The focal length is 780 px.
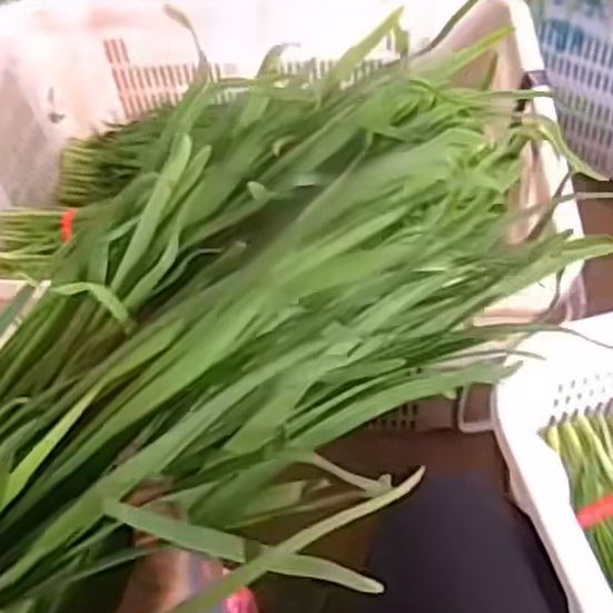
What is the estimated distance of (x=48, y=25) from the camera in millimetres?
968

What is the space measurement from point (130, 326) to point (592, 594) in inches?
13.91

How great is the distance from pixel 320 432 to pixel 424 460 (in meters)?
0.549

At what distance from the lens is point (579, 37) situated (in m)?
0.997

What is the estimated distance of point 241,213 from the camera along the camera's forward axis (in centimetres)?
34.0

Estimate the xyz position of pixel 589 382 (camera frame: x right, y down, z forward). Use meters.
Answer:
(0.236, 0.061, 0.673)

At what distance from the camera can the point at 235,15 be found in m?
0.984

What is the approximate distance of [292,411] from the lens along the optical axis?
368 mm

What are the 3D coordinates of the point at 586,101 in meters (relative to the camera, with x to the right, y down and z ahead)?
(0.387, -0.284, 1.060)

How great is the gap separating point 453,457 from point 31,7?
749 millimetres

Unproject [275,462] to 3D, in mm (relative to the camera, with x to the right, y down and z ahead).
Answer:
(-14, 69, 363)

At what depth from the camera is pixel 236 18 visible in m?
0.986

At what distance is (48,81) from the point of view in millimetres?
1037

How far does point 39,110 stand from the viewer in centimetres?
103.8

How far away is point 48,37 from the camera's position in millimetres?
983
